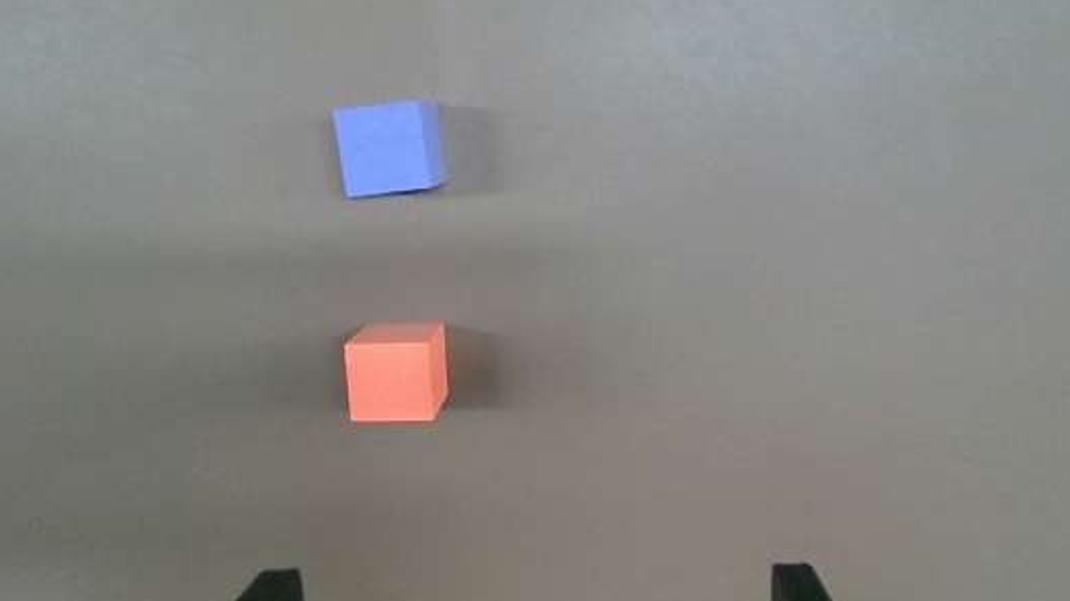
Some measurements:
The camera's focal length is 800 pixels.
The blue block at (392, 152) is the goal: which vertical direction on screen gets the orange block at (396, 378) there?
up
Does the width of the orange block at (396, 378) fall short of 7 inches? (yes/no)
yes
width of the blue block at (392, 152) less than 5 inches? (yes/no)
yes
